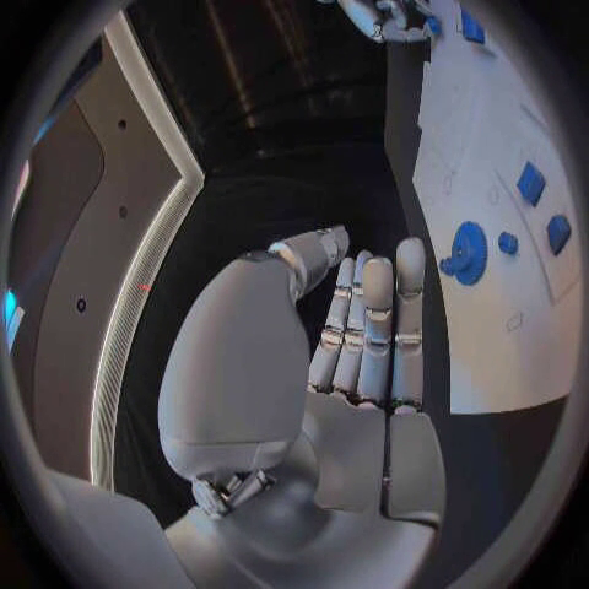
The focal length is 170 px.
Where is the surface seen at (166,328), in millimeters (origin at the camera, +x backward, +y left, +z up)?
(-802, 765, -152)

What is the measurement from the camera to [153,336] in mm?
809

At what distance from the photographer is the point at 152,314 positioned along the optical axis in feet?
2.89

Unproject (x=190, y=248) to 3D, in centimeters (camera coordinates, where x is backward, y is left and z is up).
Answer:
(-98.7, 71.7, 25.6)

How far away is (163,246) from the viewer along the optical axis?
1.06m

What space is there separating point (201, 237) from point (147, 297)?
0.56 m

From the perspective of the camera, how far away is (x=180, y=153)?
43.37 inches

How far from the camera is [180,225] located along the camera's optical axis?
1.17 meters

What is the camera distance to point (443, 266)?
18.5 cm

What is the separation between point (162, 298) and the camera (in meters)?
0.90

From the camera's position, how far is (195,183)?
1.26m

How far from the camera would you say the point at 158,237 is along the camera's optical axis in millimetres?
1027

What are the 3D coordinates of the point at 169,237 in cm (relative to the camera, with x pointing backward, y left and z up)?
(-109.7, 102.5, 37.8)
